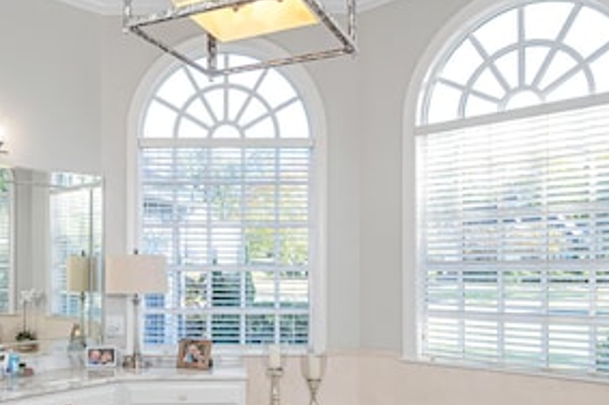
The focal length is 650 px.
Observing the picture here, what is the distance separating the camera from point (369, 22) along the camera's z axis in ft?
15.2

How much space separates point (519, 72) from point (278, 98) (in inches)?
59.8

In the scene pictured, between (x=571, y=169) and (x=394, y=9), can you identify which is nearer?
(x=571, y=169)

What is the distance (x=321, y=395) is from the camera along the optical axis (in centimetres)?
429

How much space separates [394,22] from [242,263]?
1861 millimetres

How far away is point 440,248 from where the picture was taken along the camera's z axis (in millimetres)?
4231

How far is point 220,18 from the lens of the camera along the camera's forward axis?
6.78ft

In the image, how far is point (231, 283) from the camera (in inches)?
175

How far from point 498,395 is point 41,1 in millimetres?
3677

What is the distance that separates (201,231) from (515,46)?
2.22m

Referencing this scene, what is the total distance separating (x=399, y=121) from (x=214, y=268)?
5.08ft

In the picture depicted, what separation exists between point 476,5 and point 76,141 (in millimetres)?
2599

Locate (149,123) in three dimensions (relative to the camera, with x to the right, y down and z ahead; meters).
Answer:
(-1.08, -0.53, 4.49)

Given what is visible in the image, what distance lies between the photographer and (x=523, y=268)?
3.92m

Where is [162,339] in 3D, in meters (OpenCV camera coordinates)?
(-0.99, 0.95, 4.35)

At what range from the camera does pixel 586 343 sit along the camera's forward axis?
368 centimetres

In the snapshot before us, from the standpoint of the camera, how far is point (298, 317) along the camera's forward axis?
443cm

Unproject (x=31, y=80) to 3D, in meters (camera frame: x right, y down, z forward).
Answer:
(-1.71, -0.75, 4.00)

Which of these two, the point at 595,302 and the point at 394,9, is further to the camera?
the point at 394,9

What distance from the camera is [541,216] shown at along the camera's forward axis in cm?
390
